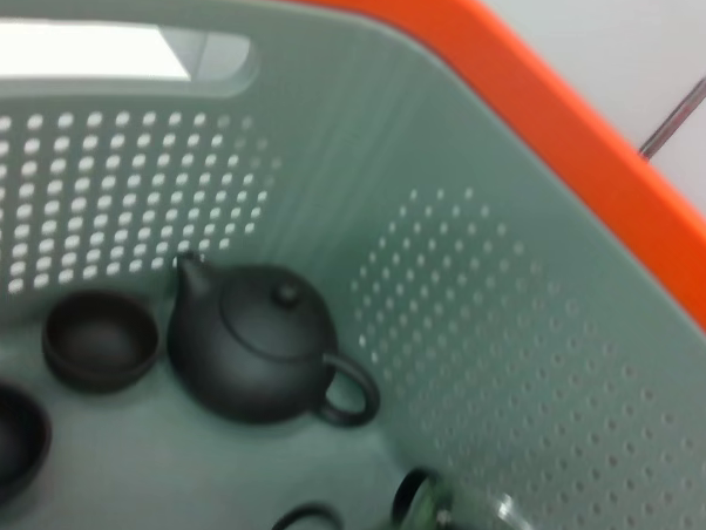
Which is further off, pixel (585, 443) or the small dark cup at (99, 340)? My answer is the small dark cup at (99, 340).
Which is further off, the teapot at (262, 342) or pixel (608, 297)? My answer is the teapot at (262, 342).
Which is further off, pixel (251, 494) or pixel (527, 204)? My answer is pixel (251, 494).
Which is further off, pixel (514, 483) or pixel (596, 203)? My answer is pixel (514, 483).
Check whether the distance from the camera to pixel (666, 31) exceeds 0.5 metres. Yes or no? No
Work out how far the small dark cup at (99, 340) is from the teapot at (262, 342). The distance is about 0.073 metres.
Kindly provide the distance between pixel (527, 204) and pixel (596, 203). I'd say 0.028 metres.
